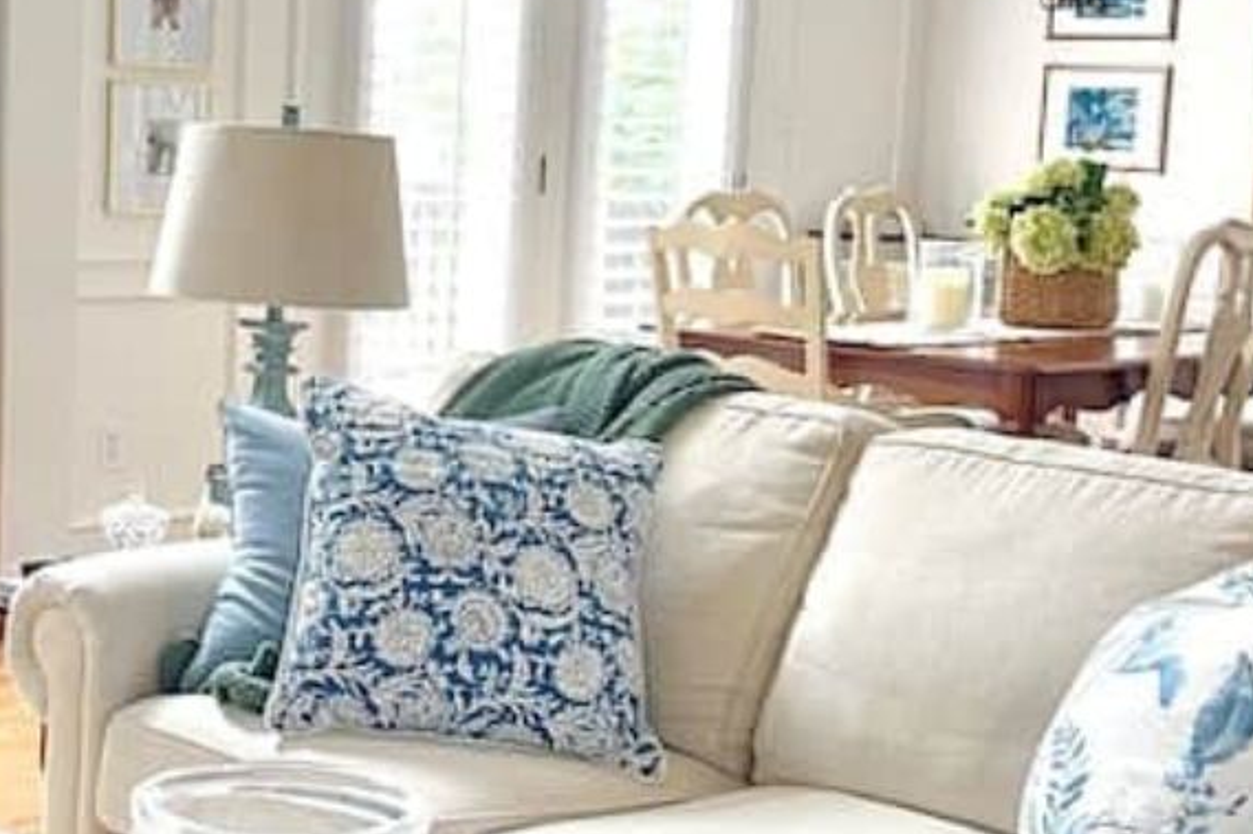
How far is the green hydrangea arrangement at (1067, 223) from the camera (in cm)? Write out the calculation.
Opposite edges: (976, 215), (1138, 215)
True size ≈ 37.2 cm
Size in pixels = 1138 − 976 = 162 px
Focal length ≈ 2340 px
Depth = focal length × true size / size in pixels = 2340 × 37.2 / 162 = 537.3 cm
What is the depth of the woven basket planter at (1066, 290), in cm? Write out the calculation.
Opposite edges: (999, 291), (1119, 304)
True size ≈ 28.0 cm
Size in pixels = √((1119 − 999)² + (304 − 291)²) = 121 px
Depth = focal length × true size / size in pixels = 2340 × 28.0 / 121 = 541.5 cm
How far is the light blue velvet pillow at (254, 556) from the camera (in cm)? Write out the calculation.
Opposite edges: (253, 405), (205, 693)
True size ≈ 39.0 cm
Size in pixels = √((253 − 205)² + (693 − 405)²) = 292 px
Depth = focal length × true size / size in pixels = 2340 × 39.0 / 292 = 312.5 cm
